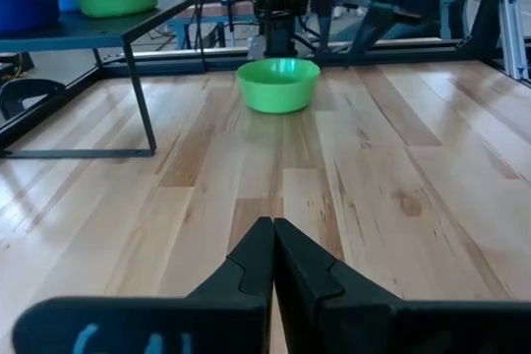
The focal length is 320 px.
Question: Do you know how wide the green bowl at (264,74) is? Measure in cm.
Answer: 10.5

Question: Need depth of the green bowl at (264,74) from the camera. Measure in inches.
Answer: 19.6

